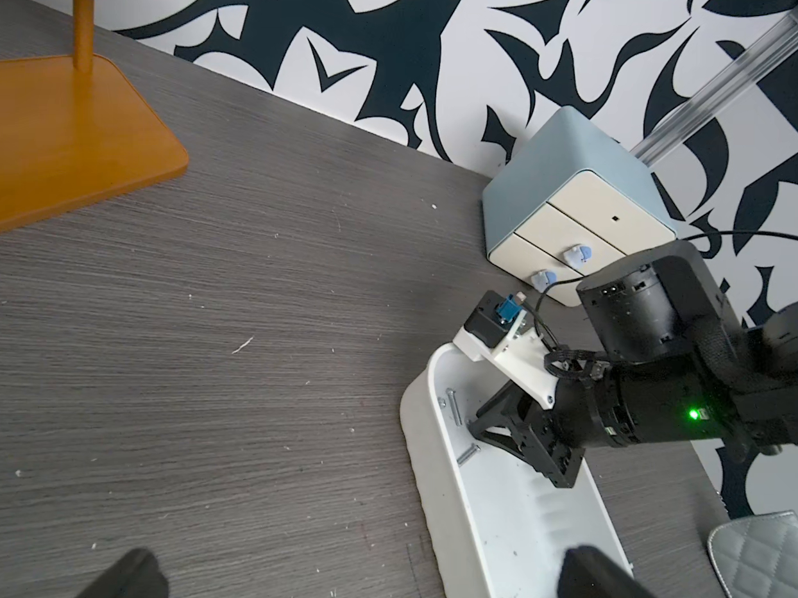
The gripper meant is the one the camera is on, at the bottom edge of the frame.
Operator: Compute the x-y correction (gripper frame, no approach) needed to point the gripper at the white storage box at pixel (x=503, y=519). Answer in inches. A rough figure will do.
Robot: 6 to the right and 9 down
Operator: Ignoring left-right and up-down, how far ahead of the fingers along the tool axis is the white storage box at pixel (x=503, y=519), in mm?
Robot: 221
